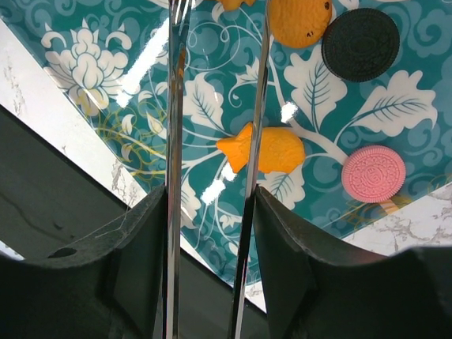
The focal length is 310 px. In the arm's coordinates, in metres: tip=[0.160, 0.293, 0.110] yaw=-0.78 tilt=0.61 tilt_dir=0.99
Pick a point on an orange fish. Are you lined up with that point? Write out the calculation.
Orange fish: pixel (282, 149)
Going straight down, the gripper lands at: (225, 147)
Gap right in the image ~ 0.041 m
Gap up in the image ~ 0.003 m
Image right, in the arm's axes = (cos(yaw), sin(yaw)) = (cos(-0.78), sin(-0.78)) = (0.711, -0.703)
Image up, in the arm's axes = (-sin(yaw), cos(yaw)) = (0.703, 0.711)
Move = gap right * image right + gap up * image up = 0.041 * (0.711, -0.703) + 0.003 * (0.703, 0.711) = (0.031, -0.027) m
Goal = tip + move = (0.160, 0.293) + (0.031, -0.027) = (0.191, 0.266) m
Distance to move = sqrt(0.031**2 + (-0.027)**2) = 0.041 m
Lined up (within 0.02 m)? 0.041 >= 0.02, so no
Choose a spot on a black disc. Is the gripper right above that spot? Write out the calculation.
Black disc: pixel (361, 39)
Going straight down, the gripper lands at: (225, 147)
Gap right in the image ~ 0.087 m
Gap up in the image ~ 0.075 m
Image right, in the arm's axes = (cos(yaw), sin(yaw)) = (cos(-0.78), sin(-0.78)) = (0.711, -0.703)
Image up, in the arm's axes = (-sin(yaw), cos(yaw)) = (0.703, 0.711)
Move = gap right * image right + gap up * image up = 0.087 * (0.711, -0.703) + 0.075 * (0.703, 0.711) = (0.115, -0.008) m
Goal = tip + move = (0.160, 0.293) + (0.115, -0.008) = (0.275, 0.285) m
Distance to move = sqrt(0.115**2 + (-0.008)**2) = 0.115 m
Lined up (within 0.02 m)? 0.115 >= 0.02, so no
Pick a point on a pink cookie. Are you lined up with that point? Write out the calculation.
Pink cookie: pixel (374, 173)
Going straight down, the gripper lands at: (225, 147)
Gap right in the image ~ 0.110 m
Gap up in the image ~ -0.017 m
Image right, in the arm's axes = (cos(yaw), sin(yaw)) = (cos(-0.78), sin(-0.78)) = (0.711, -0.703)
Image up, in the arm's axes = (-sin(yaw), cos(yaw)) = (0.703, 0.711)
Move = gap right * image right + gap up * image up = 0.110 * (0.711, -0.703) + (-0.017) * (0.703, 0.711) = (0.066, -0.089) m
Goal = tip + move = (0.160, 0.293) + (0.066, -0.089) = (0.226, 0.204) m
Distance to move = sqrt(0.066**2 + (-0.089)**2) = 0.111 m
Lined up (within 0.02 m)? 0.111 >= 0.02, so no
